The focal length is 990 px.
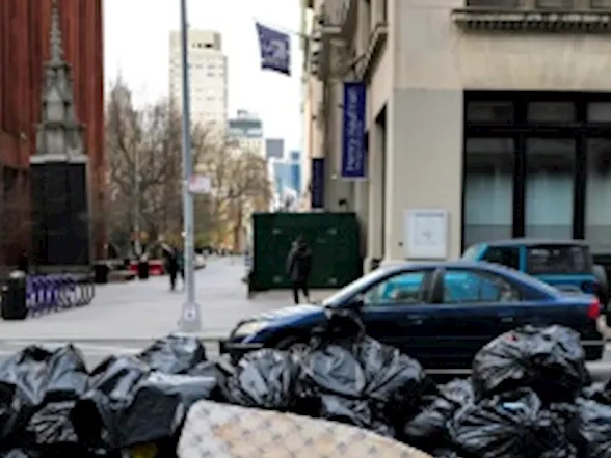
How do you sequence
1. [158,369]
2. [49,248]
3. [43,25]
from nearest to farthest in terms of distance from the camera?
[158,369] < [49,248] < [43,25]

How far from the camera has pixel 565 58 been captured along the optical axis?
69.4 feet

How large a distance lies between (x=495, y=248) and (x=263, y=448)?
10.8m

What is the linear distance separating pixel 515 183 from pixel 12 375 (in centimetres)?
1695

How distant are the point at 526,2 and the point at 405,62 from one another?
2.92 metres

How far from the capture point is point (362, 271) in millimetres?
29479

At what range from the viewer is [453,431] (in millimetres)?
5466

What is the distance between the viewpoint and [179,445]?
5185 mm

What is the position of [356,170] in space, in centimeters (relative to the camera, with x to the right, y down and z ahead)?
(148, -164, 2822)

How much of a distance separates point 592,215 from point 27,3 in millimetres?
43630

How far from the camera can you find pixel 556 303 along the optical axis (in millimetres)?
11327

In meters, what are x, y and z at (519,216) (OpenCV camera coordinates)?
(4.75, -0.27, 21.75)

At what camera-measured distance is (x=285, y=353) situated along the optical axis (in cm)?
605

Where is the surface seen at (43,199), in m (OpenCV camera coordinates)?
(-10.02, -1.08, 38.46)

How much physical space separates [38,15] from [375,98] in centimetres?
3933

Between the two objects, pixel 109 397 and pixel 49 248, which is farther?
pixel 49 248

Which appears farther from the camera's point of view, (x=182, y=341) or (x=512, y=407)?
(x=182, y=341)

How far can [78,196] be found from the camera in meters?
38.3

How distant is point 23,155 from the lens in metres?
54.7

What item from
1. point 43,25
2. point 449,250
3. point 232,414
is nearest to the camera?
point 232,414

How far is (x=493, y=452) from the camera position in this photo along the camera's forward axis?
17.2ft

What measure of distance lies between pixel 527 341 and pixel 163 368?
90.6 inches

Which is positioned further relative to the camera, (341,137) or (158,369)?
(341,137)
